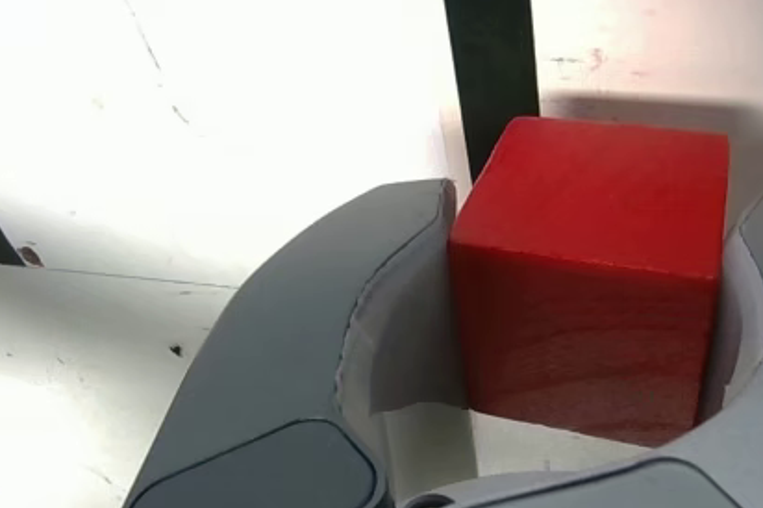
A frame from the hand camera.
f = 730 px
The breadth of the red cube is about 4 centimetres.
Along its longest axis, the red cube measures 5 centimetres.
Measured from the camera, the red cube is 10 centimetres away.
